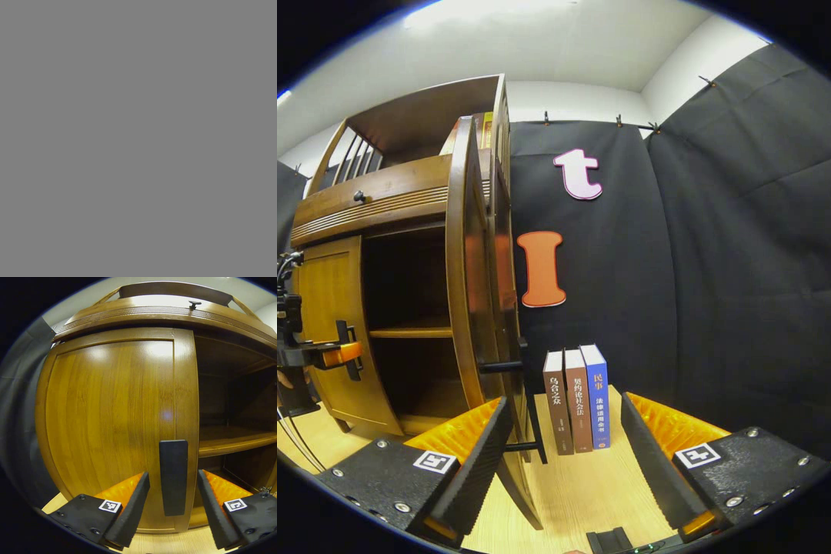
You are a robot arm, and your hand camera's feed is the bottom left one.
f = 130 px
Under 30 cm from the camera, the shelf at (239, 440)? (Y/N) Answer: Y
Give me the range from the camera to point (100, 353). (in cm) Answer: Approx. 15.3 cm
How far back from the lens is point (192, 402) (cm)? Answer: Approx. 14.7 cm
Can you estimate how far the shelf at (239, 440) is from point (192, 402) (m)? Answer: Approx. 0.147 m
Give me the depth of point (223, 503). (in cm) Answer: Approx. 4.9 cm
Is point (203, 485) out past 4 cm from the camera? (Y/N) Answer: Y
